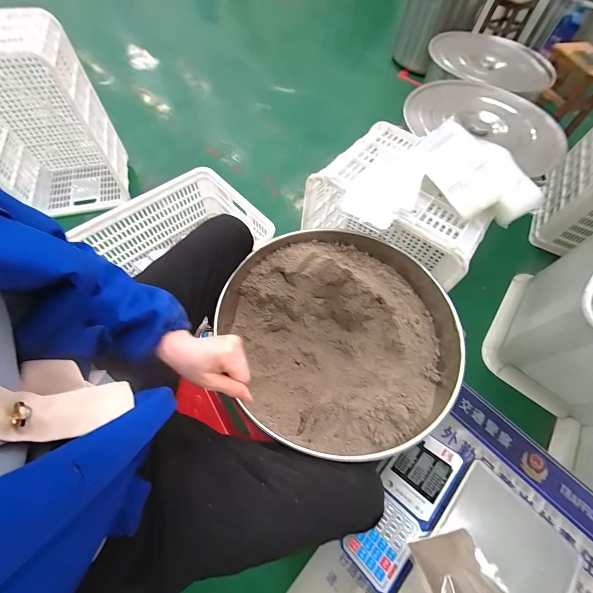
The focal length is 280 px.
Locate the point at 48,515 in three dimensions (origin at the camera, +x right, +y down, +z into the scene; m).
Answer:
(-0.158, 0.140, 0.182)

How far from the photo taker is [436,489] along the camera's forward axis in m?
0.565

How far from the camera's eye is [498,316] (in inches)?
52.43

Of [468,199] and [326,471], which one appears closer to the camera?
[326,471]

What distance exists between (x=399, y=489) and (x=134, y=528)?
0.490m

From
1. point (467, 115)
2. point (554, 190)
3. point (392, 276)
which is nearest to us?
point (392, 276)

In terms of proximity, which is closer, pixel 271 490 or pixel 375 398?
pixel 271 490

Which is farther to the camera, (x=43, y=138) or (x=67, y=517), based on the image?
(x=43, y=138)

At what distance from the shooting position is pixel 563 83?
1.787 m

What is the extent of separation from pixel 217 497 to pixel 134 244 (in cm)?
99.0

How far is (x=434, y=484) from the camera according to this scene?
573mm

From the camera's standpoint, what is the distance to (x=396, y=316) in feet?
2.097

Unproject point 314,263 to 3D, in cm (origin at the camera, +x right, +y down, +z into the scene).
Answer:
(4.3, -7.6, 65.8)

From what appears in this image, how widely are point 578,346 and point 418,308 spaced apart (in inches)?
23.38

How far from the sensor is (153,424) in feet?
0.929

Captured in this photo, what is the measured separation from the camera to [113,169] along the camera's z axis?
1.283 m

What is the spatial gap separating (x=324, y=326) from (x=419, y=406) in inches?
11.48

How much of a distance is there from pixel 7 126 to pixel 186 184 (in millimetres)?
1036

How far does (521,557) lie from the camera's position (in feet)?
1.629

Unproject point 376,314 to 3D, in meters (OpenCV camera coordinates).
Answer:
(0.187, 0.043, 0.668)

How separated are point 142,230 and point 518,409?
65.00 inches

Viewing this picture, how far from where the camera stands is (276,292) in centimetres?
69.8

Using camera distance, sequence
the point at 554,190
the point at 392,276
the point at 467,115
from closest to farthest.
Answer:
the point at 392,276
the point at 467,115
the point at 554,190
